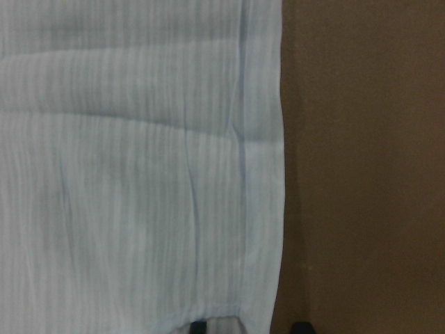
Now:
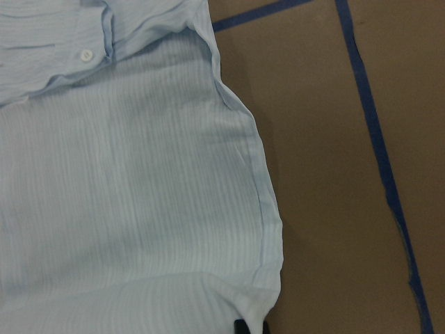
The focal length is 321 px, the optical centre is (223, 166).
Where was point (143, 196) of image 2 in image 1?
out of view
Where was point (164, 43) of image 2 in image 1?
out of view
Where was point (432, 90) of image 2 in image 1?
out of view
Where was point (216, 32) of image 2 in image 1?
out of view
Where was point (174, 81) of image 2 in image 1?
out of view
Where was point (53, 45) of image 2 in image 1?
out of view
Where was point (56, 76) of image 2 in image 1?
out of view
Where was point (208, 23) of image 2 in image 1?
out of view
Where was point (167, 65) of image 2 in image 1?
out of view
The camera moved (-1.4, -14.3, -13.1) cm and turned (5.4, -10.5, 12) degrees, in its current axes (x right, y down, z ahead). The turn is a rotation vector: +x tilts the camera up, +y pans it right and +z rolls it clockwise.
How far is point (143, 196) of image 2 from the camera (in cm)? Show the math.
In image 1: out of view, so can't triangulate
Depth ≈ 30.7 cm
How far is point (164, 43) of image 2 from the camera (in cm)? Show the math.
In image 1: out of view, so can't triangulate
Depth ≈ 31.1 cm
